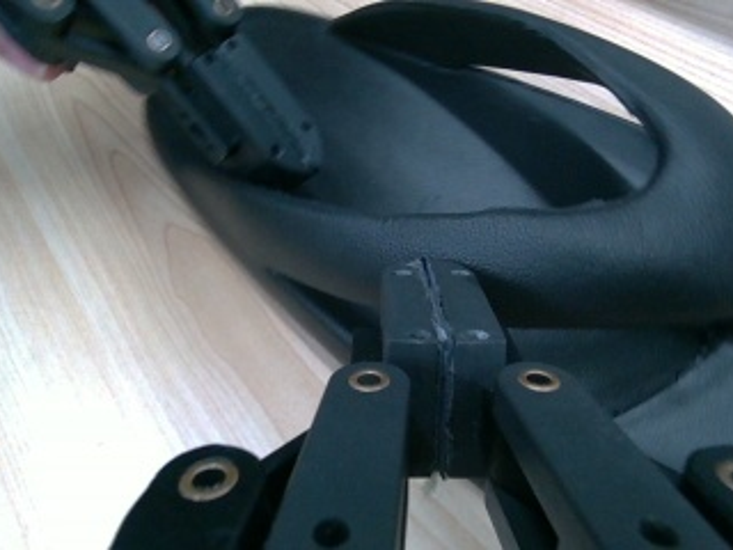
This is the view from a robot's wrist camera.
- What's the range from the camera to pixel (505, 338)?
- 76 millimetres.
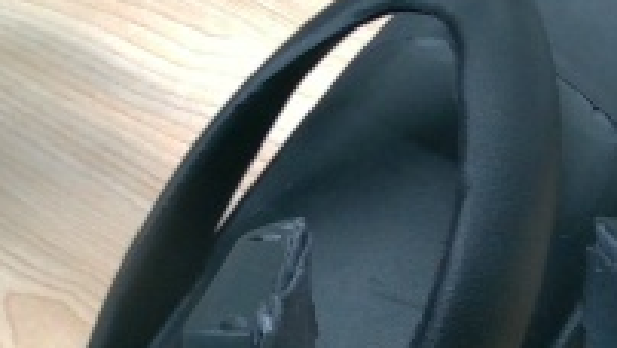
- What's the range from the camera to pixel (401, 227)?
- 187 millimetres.
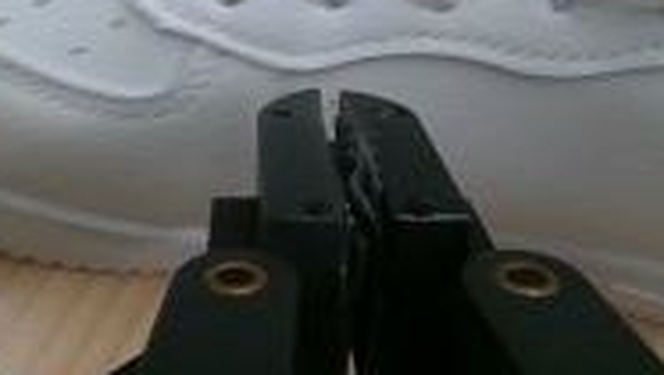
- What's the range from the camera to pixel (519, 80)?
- 132 millimetres.
